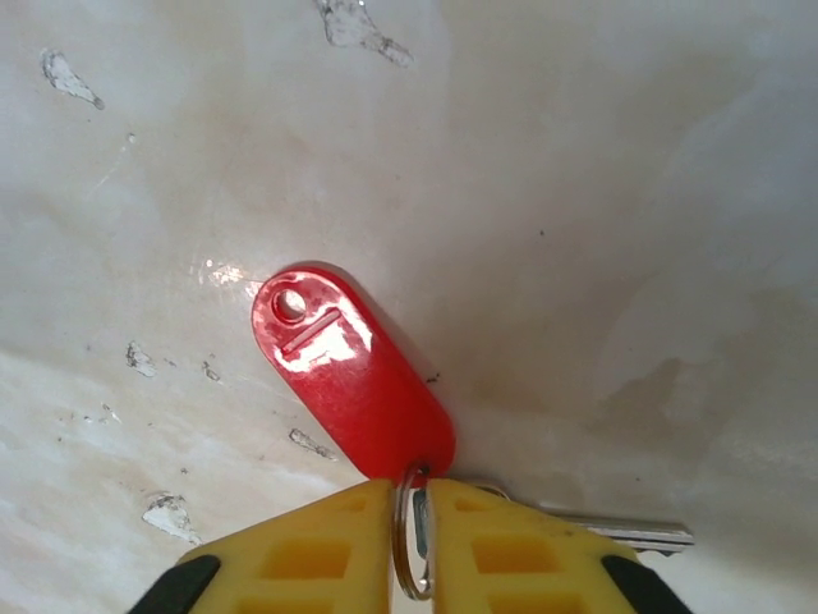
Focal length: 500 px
Prompt: To pan the camera from the key at <614, 526> toward the red tag at <352, 372>, which way should it not turn, left or right?
Response: Right

Prompt: If a divider were set up midway between the key at <614, 526> and the red tag at <352, 372>, which compartment would the red tag at <352, 372> end up in, from the camera's view: right or left?
Response: Left

